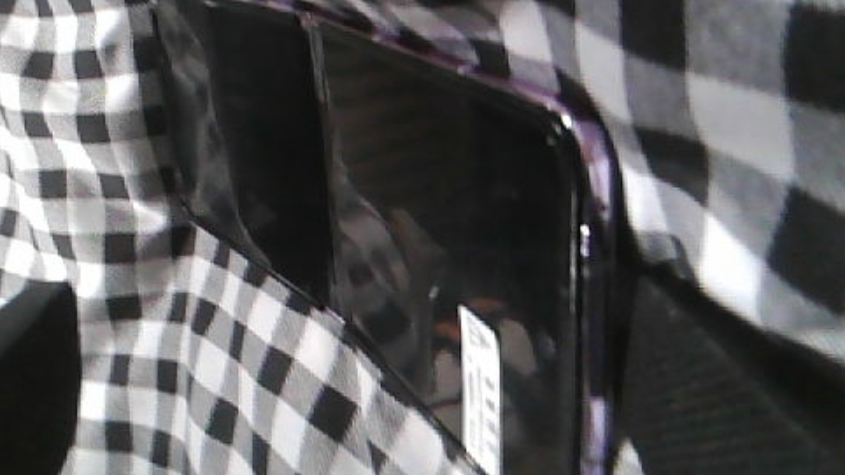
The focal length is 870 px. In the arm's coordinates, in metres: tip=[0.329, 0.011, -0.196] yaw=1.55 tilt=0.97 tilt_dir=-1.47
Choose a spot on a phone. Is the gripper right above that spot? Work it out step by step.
Phone: pixel (428, 256)
Going straight down, the gripper lands at: (506, 279)
Offset right in the image ≈ -0.021 m
Offset up in the image ≈ -0.009 m (measured parallel to the ground, though from here the point appears above the landing spot)
Image right, in the arm's axes = (cos(yaw), sin(yaw)) = (cos(1.55), sin(1.55)) = (0.021, 1.000)
Image up, in the arm's axes = (-sin(yaw), cos(yaw)) = (-1.000, 0.021)
Move = offset right × image right + offset up × image up = -0.021 × (0.021, 1.000) + (-0.009) × (-1.000, 0.021) = (0.009, -0.021) m
Target = tip + move = (0.329, 0.011) + (0.009, -0.021) = (0.338, -0.010) m
Length of the move = √(0.009² + (-0.021)²) = 0.023 m
Lined up (within 0.02 m)? 0.023 ≥ 0.02, so no
